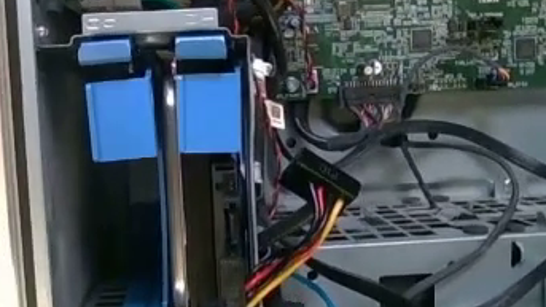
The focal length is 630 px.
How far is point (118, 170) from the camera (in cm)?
35.0
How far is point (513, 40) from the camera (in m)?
0.34
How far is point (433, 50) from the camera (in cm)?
34.2
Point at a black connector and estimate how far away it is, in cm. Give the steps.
Pixel: (309, 170)
Edges: (289, 165), (352, 201)
Apparent span = sqrt((352 - 289)^2 + (201 - 165)^2) = 73 px
Real span: about 2.3 cm
Depth = focal length * real span / apparent span = 630 * 2.3 / 73 = 19.8 cm
